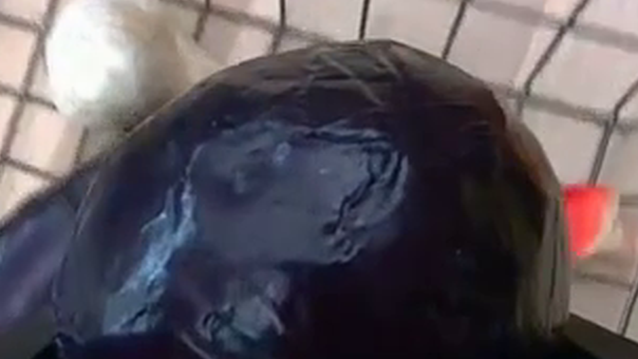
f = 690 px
From the lens, the spot at pixel [28, 313] is about 0.203 m away.
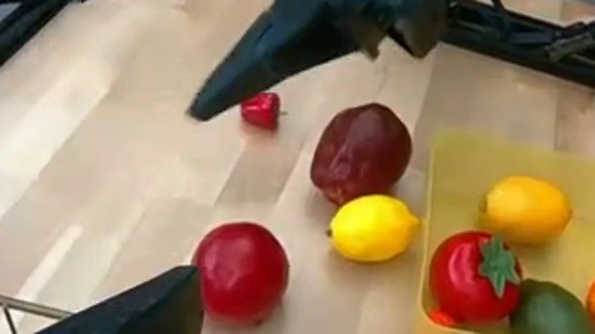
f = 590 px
From the lens, the spot at pixel [539, 162] is about 0.486 m away.
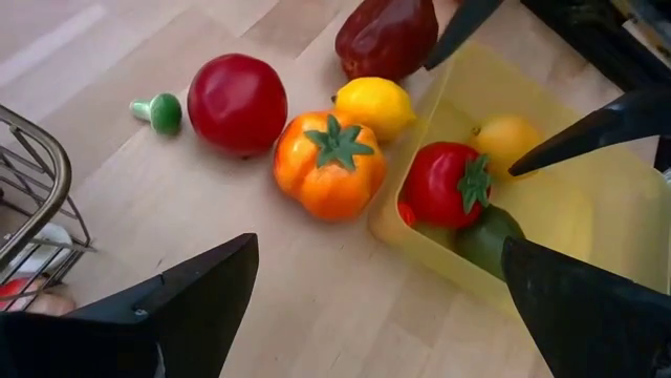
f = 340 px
From the lens, the spot at pixel [609, 80] is about 0.471 m away.
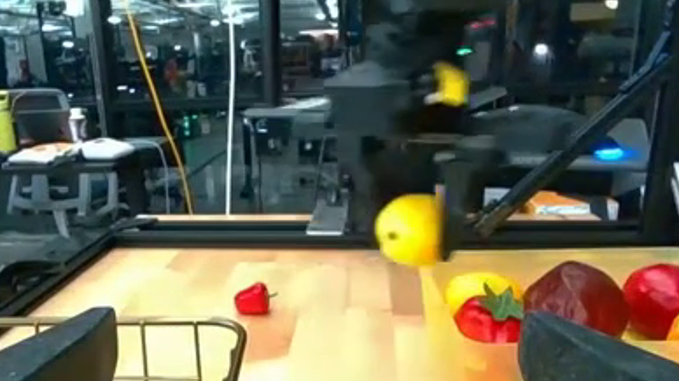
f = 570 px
From the lens, the spot at pixel [389, 242] is about 0.380 m away.
